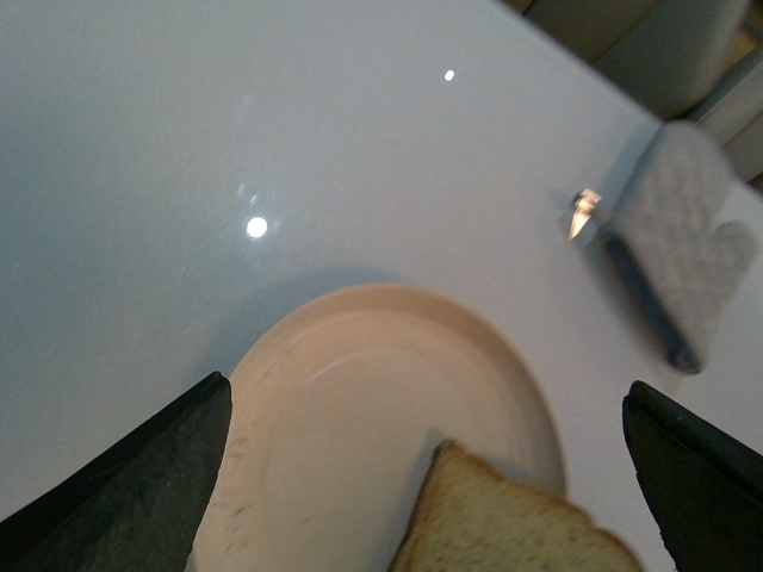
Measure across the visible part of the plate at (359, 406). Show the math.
Physical span: about 14.4 cm
Opposite edges: (298, 310), (396, 546)
Span in the image = sqrt((396 - 298)^2 + (546 - 310)^2) = 256 px
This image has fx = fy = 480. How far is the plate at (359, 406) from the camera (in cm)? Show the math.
Distance from the camera = focal length * physical span / span in the image = 480 * 14.4 / 256 = 27.0 cm
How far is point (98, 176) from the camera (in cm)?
28.3
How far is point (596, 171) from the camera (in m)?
0.47
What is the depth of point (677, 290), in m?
0.40
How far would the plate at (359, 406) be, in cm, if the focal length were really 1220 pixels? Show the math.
Distance from the camera = focal length * physical span / span in the image = 1220 * 14.4 / 256 = 68.6 cm
